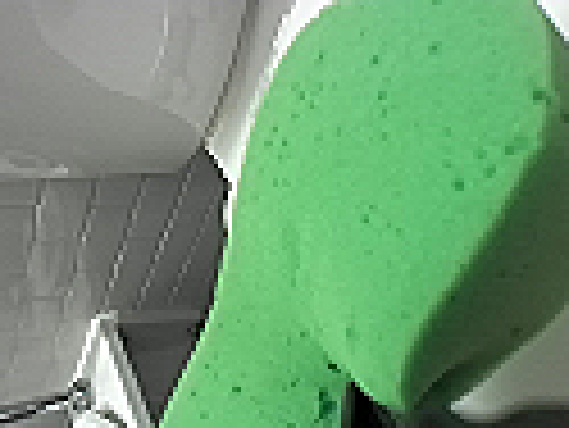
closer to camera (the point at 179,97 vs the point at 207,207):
The point at 179,97
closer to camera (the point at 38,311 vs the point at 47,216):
The point at 47,216
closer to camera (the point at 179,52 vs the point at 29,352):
The point at 179,52
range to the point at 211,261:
101.3 centimetres
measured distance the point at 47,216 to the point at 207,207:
29.7 centimetres
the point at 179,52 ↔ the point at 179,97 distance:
5.2 centimetres
